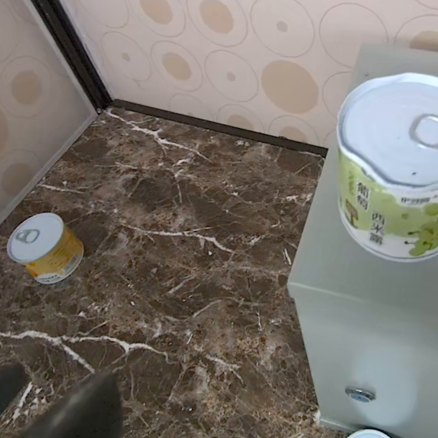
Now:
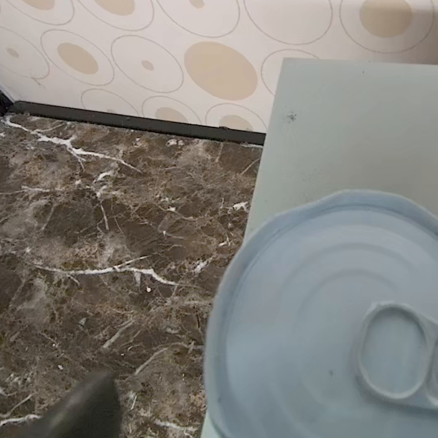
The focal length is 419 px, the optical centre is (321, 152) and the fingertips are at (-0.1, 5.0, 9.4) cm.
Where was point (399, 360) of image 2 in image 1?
[432, 133]
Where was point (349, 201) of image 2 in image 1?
[410, 72]
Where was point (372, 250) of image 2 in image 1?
[421, 94]
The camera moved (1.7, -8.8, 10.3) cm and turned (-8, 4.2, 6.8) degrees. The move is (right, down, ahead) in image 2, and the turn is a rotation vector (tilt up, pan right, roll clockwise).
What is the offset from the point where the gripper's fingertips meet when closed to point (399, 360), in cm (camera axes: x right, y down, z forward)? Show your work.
Match in image 1: (432, 133)
Lens distortion: small
With the camera's turn undone = (432, 133) rotated by (8, -4.2, -6.8) degrees = (395, 63)
Parallax in y = 63 − 360 = -297 px
Pixels from centre = 63 − 152 = -89 px
Depth = (focal length × move down − pixels from centre × move ahead) ÷ parallax = (419 × (-8.8) − (-89) × 10.3) ÷ (-297) = (-3687.2 − (-916.7)) ÷ (-297) = -2770.5 ÷ (-297) = 9.3 cm
Right of the camera ≈ 1.7 cm
Down from the camera ≈ 4.3 cm
From the fingertips = (right, down, depth) − fingertips = (1.7, 4.3, 9.3) − (-0.1, 5.0, 9.4) = (1.8, -0.7, -0.1) cm
Between the fingers? yes
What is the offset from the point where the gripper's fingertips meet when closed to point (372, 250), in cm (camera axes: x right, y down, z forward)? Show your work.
Match in image 1: (421, 94)
Lens distortion: small
With the camera's turn undone = (421, 94) rotated by (8, -4.2, -6.8) degrees = (381, 24)
Parallax in y = 24 − 250 = -226 px
Pixels from centre = 24 − 152 = -128 px
Depth = (focal length × move down − pixels from centre × move ahead) ÷ parallax = (419 × (-8.8) − (-128) × 10.3) ÷ (-226) = (-3687.2 − (-1318.4)) ÷ (-226) = -2368.8 ÷ (-226) = 10.5 cm
Right of the camera ≈ 1.3 cm
Down from the camera ≈ 2.3 cm
From the fingertips = (right, down, depth) − fingertips = (1.3, 2.3, 10.5) − (-0.1, 5.0, 9.4) = (1.4, -2.7, 1.1) cm
Between the fingers? no
